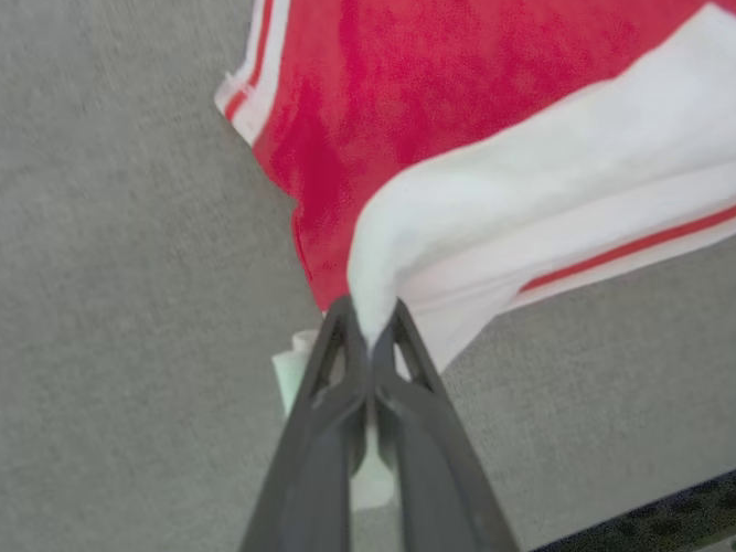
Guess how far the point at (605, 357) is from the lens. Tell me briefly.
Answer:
Close to 8.0in.
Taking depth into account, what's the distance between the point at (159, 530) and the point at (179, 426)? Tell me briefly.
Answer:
Best guess: 1.5in.
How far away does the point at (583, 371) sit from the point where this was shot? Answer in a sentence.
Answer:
I'd estimate 8.1in.
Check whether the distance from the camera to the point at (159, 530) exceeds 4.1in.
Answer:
yep
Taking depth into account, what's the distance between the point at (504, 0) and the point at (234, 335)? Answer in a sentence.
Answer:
The distance is about 5.6in.
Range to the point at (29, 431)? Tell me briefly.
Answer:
Depth: 7.4in.
